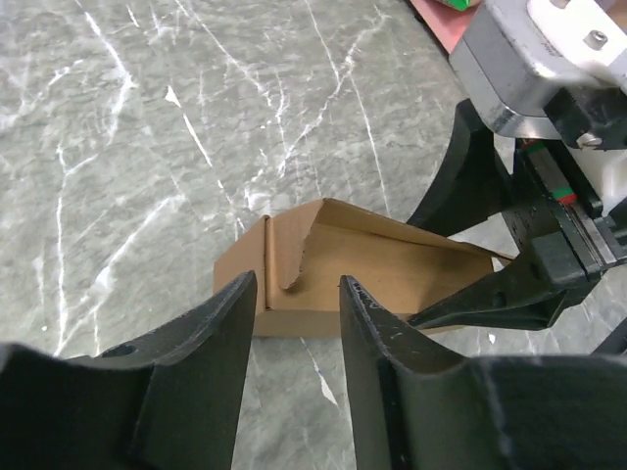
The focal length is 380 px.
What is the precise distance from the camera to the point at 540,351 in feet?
1.246

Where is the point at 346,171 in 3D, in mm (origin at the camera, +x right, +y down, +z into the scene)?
(35, -68, 397)

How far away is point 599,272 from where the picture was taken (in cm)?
13.4

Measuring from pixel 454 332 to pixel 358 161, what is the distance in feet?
0.646

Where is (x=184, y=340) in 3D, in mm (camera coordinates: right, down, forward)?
(-28, 22, 83)

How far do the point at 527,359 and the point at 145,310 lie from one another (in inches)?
11.07

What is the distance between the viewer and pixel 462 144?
0.185m

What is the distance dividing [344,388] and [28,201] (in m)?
0.276

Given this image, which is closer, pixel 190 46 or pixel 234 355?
pixel 234 355

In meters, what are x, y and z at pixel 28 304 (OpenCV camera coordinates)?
(-0.188, 0.044, 0.252)

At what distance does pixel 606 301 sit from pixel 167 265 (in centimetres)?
48.6

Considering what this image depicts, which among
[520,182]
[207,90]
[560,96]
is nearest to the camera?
[560,96]

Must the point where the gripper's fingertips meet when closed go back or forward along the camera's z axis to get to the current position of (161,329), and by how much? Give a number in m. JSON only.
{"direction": "back", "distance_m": 0.058}

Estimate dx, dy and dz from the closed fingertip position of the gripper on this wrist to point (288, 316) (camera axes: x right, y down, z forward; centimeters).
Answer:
(-0.7, 2.4, 5.5)

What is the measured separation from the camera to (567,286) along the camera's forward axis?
0.456 ft

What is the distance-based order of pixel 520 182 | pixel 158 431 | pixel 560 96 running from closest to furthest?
pixel 158 431 → pixel 560 96 → pixel 520 182

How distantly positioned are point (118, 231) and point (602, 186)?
0.976ft

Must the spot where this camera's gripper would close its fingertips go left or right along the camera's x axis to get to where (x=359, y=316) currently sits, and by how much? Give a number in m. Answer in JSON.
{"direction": "right", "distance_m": 0.018}

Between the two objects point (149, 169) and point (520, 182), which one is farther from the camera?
point (149, 169)

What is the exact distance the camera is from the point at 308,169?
382 millimetres

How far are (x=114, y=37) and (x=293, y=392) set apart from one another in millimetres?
371

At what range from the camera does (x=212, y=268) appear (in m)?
0.304

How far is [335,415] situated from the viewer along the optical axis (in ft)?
0.941

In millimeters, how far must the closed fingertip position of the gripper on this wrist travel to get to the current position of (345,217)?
52

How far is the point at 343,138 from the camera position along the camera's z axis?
16.44 inches

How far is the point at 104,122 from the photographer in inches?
12.94

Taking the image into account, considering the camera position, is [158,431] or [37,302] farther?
[37,302]
